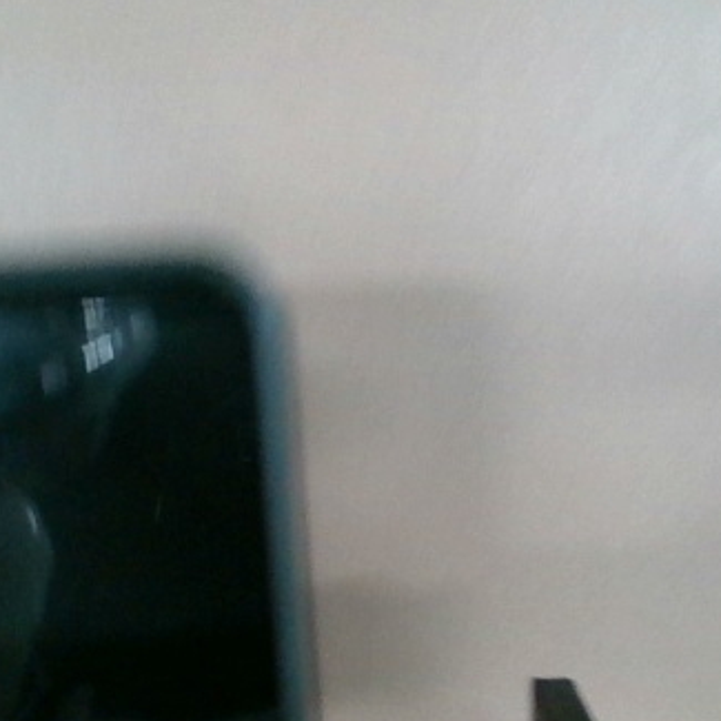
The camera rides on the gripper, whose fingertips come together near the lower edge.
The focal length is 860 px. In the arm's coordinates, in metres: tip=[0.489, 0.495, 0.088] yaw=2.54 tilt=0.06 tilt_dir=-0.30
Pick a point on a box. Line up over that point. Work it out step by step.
Box: at (185, 591)
Spot straight below the gripper: (348, 551)
Error right in the image ≈ -0.044 m
Error up in the image ≈ -0.003 m
Image right, in the arm's axes = (cos(yaw), sin(yaw)) = (cos(2.54), sin(2.54)) = (-0.824, 0.566)
Image up, in the arm's axes = (-sin(yaw), cos(yaw)) = (-0.566, -0.824)
Move = error right × image right + error up × image up = -0.044 × (-0.824, 0.566) + (-0.003) × (-0.566, -0.824) = (0.038, -0.022) m
Target = tip + move = (0.489, 0.495) + (0.038, -0.022) = (0.527, 0.473) m
Distance to move = √(0.038² + (-0.022)²) = 0.044 m
Lined up to begin with (within 0.02 m)? 0.044 ≥ 0.02, so no
